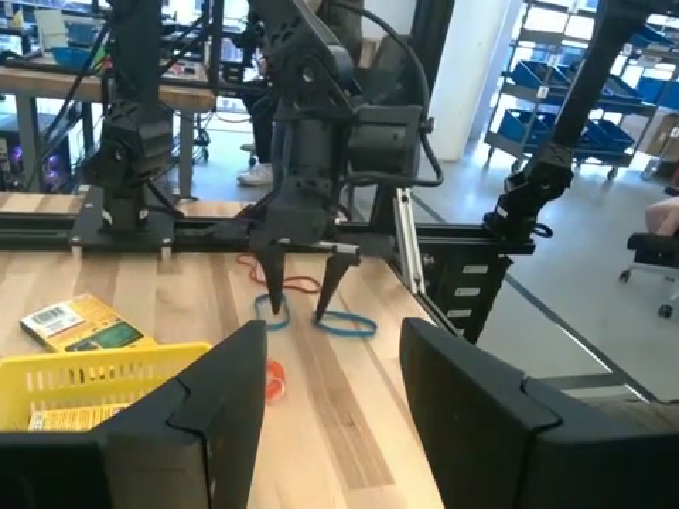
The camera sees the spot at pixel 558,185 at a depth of 72.4 centimetres.
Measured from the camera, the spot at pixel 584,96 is 66.7 centimetres away.
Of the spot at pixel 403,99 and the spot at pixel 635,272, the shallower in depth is the spot at pixel 403,99.
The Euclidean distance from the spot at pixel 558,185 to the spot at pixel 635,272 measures 285.3 centimetres.
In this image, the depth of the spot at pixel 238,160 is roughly 360.3 centimetres.
